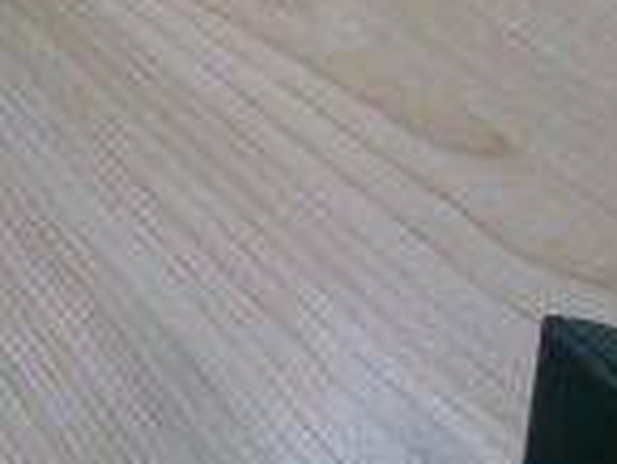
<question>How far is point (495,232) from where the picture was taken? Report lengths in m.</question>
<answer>0.147 meters.</answer>
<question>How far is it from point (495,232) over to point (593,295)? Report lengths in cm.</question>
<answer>1.7 centimeters.</answer>
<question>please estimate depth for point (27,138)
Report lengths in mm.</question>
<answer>159 millimeters.</answer>
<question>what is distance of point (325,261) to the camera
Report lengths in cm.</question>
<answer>14.4 centimeters.</answer>
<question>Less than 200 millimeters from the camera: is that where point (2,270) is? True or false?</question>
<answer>True.</answer>
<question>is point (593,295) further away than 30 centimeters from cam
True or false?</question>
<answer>False.</answer>
